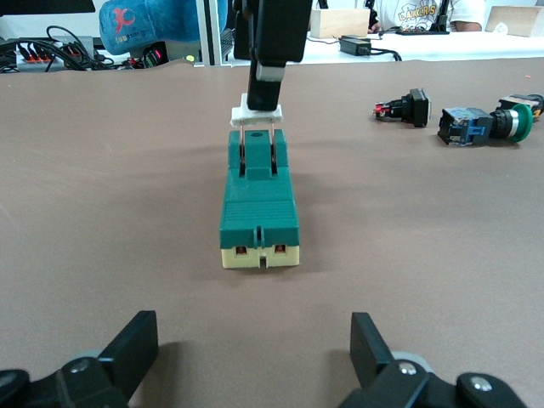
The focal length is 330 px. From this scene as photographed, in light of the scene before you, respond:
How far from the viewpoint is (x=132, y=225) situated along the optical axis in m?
0.227

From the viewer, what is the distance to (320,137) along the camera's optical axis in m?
0.363

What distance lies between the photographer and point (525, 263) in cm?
19.1

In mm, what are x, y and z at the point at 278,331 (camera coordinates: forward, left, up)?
(154, -2, -58)

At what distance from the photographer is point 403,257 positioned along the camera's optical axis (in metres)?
0.197

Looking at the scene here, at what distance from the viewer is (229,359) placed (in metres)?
0.143

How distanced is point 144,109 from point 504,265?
45.1 cm

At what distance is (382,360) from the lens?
0.113 m

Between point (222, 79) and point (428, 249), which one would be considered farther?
point (222, 79)

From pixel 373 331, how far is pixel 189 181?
0.655 ft

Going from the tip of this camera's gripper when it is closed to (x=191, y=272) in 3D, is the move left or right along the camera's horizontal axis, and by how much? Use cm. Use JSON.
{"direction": "left", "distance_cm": 3.7}

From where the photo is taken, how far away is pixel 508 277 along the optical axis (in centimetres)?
18.1

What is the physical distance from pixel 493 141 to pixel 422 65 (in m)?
0.444

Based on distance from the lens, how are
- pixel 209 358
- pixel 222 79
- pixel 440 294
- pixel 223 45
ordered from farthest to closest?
pixel 223 45 → pixel 222 79 → pixel 440 294 → pixel 209 358

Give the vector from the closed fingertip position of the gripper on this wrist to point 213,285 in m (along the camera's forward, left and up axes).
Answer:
(0.015, 0.023, 0.020)

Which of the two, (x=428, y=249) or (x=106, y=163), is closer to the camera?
(x=428, y=249)

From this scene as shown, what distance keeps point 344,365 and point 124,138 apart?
1.097ft

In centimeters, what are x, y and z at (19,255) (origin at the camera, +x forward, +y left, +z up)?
(20.2, 15.8, -3.0)

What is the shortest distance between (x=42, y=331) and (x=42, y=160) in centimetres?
22.9

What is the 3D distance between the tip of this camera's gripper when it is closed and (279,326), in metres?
0.016

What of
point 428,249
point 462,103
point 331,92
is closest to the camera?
point 428,249

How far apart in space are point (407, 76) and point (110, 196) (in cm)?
57.2

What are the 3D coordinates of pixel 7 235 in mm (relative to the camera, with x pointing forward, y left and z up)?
(219, 180, -19)

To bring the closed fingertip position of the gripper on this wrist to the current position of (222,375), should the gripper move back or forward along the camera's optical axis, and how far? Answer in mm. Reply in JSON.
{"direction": "back", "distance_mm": 27}

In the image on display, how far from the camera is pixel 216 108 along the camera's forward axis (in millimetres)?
457

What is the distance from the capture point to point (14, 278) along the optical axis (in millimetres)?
185

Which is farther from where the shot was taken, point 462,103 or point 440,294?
point 462,103
